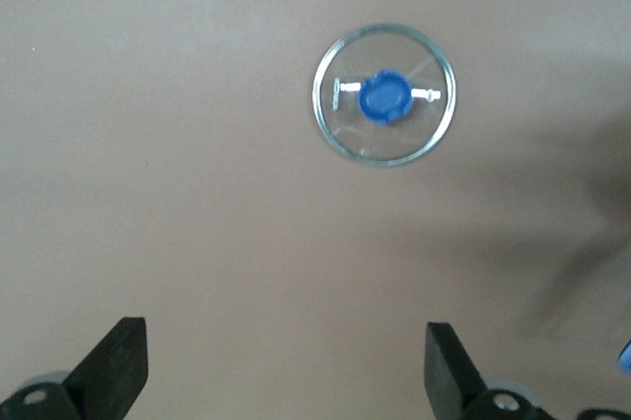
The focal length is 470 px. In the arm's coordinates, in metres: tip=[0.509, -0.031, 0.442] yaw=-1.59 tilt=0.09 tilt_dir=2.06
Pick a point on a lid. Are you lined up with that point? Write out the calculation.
Lid: at (383, 86)
Spot straight below the gripper: (336, 172)
Offset right in the image ~ 0.057 m
Offset up in the image ~ 0.105 m
Image right, in the arm's axes = (cos(yaw), sin(yaw)) = (cos(-1.59), sin(-1.59)) = (-0.019, -1.000)
Image up, in the arm's axes = (-sin(yaw), cos(yaw)) = (1.000, -0.019)
Move = offset right * image right + offset up * image up = 0.057 * (-0.019, -1.000) + 0.105 * (1.000, -0.019) = (0.104, -0.059) m
Goal = tip + move = (0.509, -0.031) + (0.104, -0.059) = (0.613, -0.090) m
Distance to move = sqrt(0.104**2 + (-0.059)**2) = 0.120 m
Lined up (within 0.02 m)? 0.120 >= 0.02, so no
